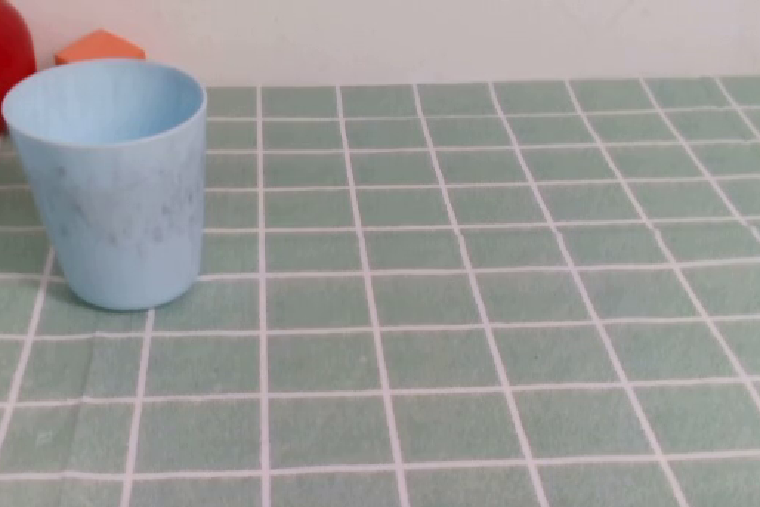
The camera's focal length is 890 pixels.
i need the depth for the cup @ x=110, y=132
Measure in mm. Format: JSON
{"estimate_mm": 396}
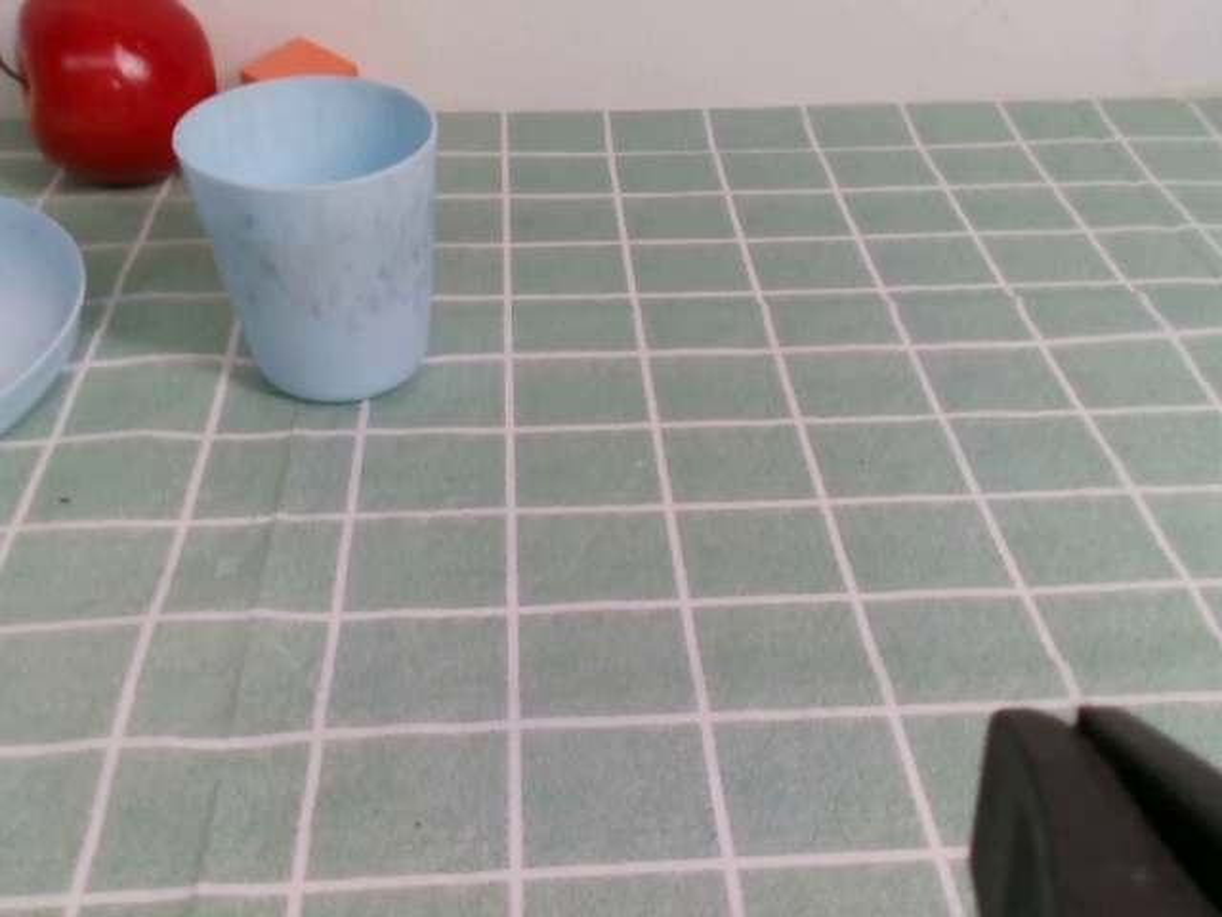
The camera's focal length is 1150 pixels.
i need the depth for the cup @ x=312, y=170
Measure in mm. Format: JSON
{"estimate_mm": 397}
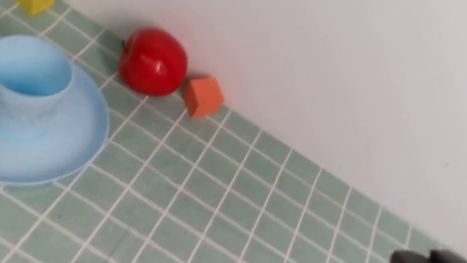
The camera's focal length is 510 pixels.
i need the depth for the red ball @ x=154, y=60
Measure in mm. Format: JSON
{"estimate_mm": 600}
